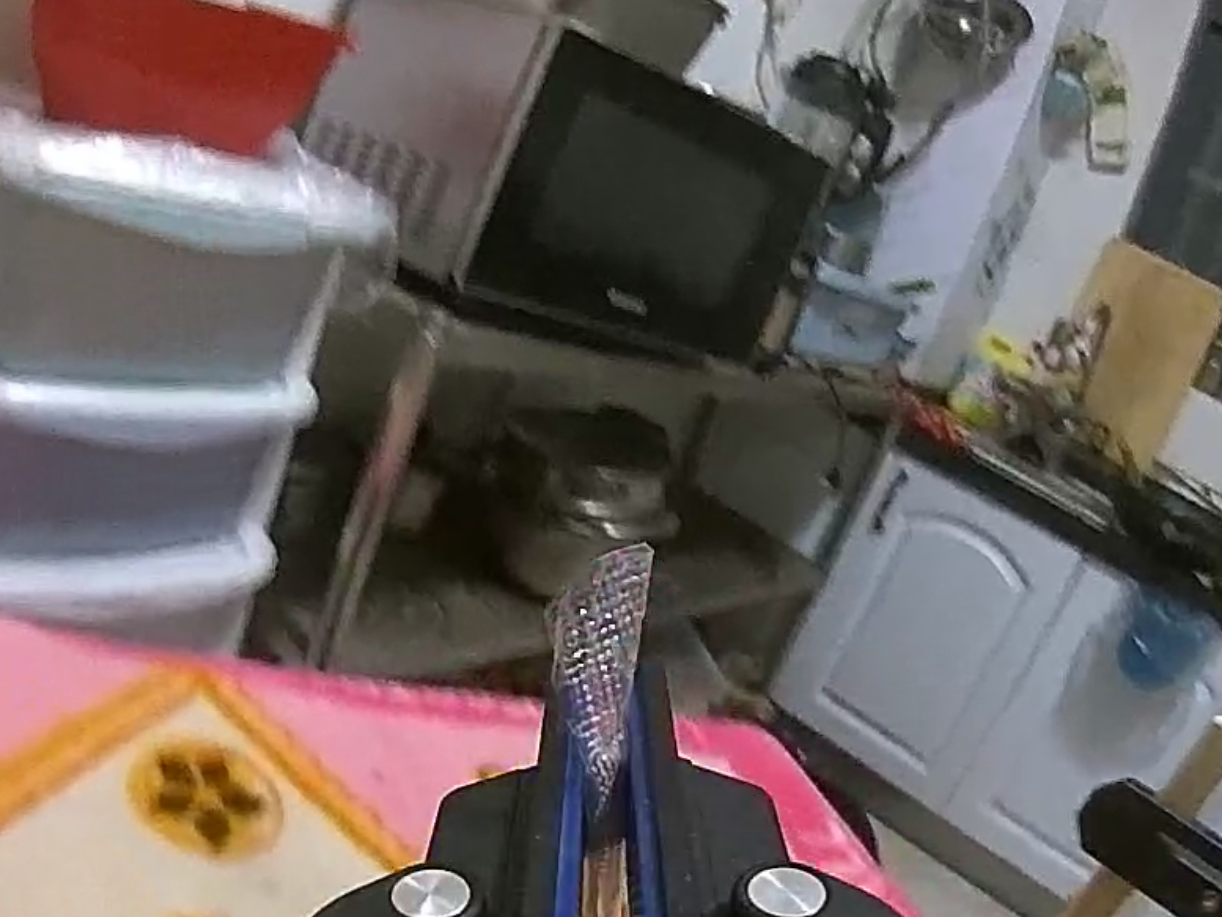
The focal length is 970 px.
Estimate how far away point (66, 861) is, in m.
0.405
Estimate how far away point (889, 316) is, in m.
1.607
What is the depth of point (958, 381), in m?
2.125
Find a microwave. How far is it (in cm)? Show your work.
Pixel: (559, 183)
Opposite edges: (520, 314), (601, 39)
Apparent size = sqrt((601 - 520)^2 + (314 - 39)^2) = 287 px
True size ≈ 25.9 cm
Distance = focal length * true size / apparent size = 970 * 25.9 / 287 = 87.5 cm
